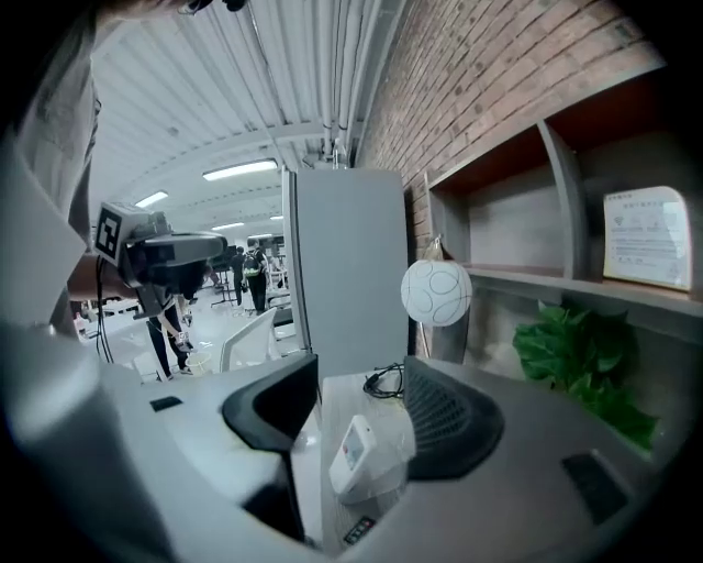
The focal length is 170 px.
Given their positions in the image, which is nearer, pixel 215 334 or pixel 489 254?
pixel 489 254

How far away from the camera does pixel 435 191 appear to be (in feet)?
1.293

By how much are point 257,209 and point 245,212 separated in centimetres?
37.2

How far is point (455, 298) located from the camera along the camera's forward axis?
0.794ft

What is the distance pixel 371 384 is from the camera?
0.428 metres

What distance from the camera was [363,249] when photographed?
0.737 meters

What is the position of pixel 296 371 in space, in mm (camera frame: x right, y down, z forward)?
(-30, 47, 72)

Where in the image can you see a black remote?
(358,531)

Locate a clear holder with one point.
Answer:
[387,453]

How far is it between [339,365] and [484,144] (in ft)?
3.405

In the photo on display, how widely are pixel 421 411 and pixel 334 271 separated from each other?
2.215 ft

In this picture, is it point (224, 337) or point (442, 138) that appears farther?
point (224, 337)

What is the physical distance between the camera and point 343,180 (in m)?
0.691

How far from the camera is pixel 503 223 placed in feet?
1.017

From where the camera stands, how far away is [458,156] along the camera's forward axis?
0.421 m

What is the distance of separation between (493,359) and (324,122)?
2.252 metres

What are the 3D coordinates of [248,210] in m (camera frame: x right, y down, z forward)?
(-2.941, -1.764, 3.860)

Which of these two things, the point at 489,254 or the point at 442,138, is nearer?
the point at 489,254

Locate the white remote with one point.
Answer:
[354, 449]

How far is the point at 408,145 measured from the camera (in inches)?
28.87
